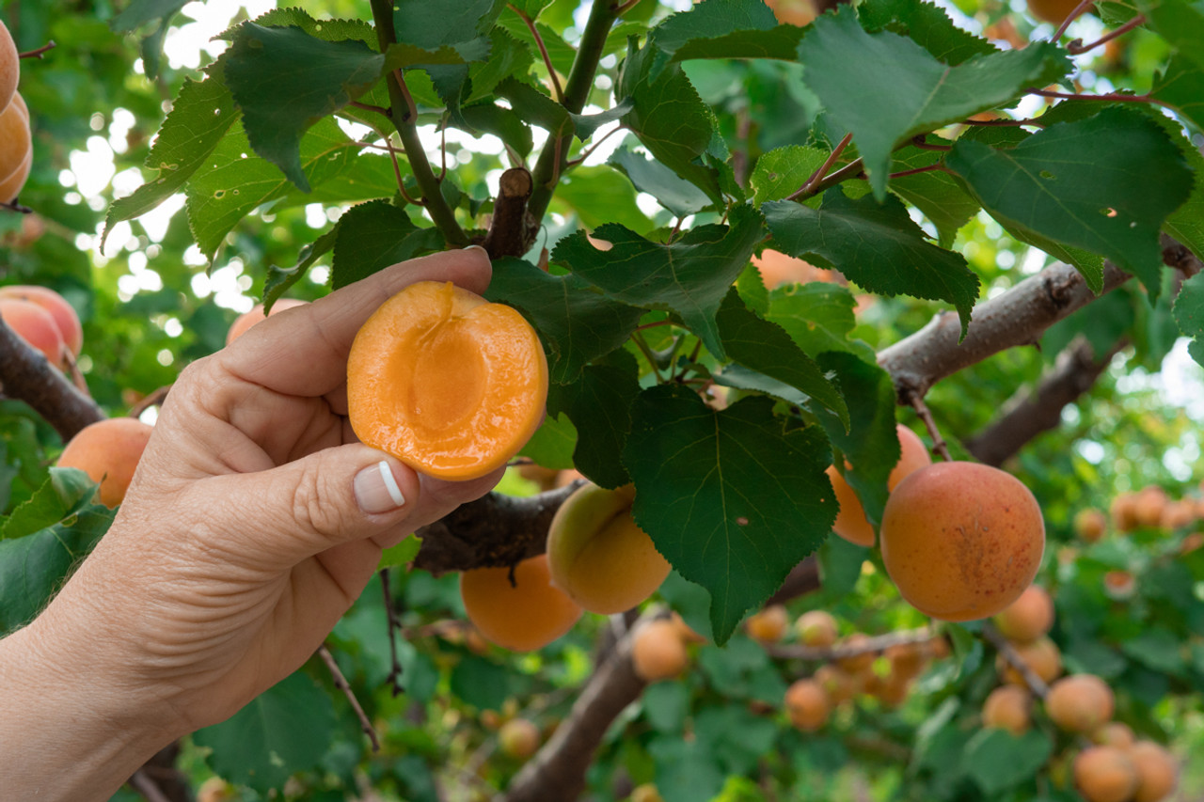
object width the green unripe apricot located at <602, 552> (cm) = 4.3
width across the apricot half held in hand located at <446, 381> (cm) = 4.9
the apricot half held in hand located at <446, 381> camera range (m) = 0.286
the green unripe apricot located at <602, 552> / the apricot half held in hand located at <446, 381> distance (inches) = 4.3
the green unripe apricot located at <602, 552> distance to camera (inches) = 14.7
